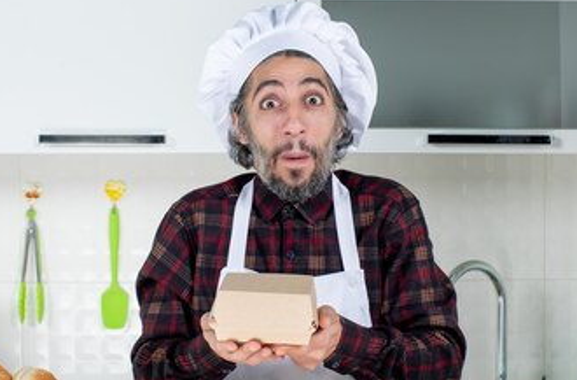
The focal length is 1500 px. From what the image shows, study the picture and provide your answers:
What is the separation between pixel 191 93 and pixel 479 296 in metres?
0.87

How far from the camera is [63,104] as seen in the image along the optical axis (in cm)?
289

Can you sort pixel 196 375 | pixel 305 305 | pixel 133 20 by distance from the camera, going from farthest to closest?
1. pixel 133 20
2. pixel 196 375
3. pixel 305 305

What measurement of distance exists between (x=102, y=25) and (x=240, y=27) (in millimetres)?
700

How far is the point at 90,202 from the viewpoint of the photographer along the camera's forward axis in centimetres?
329

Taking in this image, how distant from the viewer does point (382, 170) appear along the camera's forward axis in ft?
10.8

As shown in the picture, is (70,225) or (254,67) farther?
(70,225)

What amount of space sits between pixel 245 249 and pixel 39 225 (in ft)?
3.69

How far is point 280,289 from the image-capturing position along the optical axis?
178cm

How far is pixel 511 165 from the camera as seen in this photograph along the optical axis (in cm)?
331

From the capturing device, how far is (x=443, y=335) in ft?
7.12

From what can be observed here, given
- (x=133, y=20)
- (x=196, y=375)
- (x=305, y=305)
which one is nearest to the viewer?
(x=305, y=305)

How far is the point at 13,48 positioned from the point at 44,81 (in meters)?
0.09

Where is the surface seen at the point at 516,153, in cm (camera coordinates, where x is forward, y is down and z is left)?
(299, -7, -46)

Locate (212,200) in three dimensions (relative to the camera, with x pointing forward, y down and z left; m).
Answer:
(2.30, 0.02, 0.12)

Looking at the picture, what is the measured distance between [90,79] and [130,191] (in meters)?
0.45

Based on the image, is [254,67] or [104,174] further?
[104,174]

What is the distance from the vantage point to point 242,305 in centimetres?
178

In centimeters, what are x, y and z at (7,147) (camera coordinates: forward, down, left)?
(290, -8, 54)

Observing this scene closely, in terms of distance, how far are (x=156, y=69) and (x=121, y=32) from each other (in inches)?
3.8

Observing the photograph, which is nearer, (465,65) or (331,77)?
(331,77)

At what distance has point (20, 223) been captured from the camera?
3.29 m

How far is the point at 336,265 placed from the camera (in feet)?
7.46
